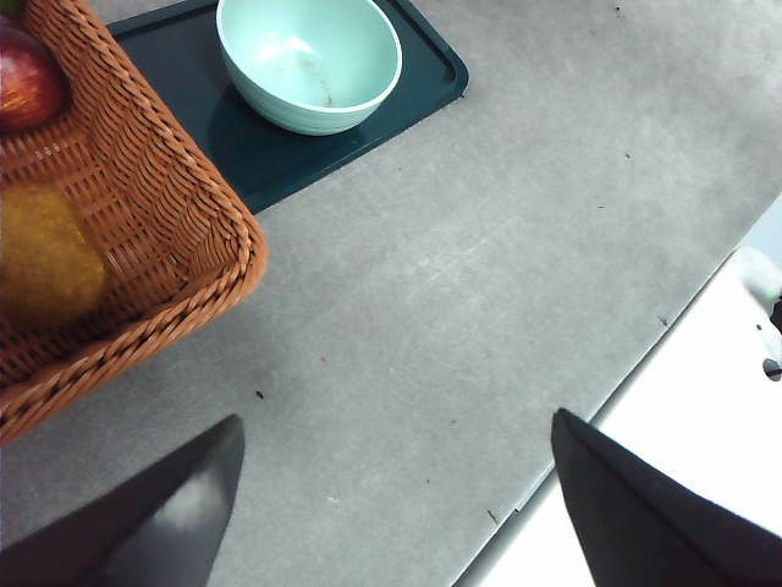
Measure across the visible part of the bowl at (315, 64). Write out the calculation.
Real span: about 11.2 cm
Edge pixels: (227, 67), (401, 67)
Apparent span = 401 - 227 = 174 px
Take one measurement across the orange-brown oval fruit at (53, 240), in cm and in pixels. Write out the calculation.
Real span: about 7.0 cm
Edge pixels: (53, 187), (53, 325)
Apparent span = 325 - 187 = 138 px
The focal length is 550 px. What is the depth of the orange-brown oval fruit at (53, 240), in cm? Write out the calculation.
Distance = focal length * real span / apparent span = 550 * 7.0 / 138 = 27.9 cm
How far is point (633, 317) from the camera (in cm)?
43.7
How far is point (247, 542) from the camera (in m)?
0.291
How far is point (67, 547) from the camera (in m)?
0.074
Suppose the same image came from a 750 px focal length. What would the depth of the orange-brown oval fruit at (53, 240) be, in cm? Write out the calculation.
Distance = focal length * real span / apparent span = 750 * 7.0 / 138 = 38.0 cm
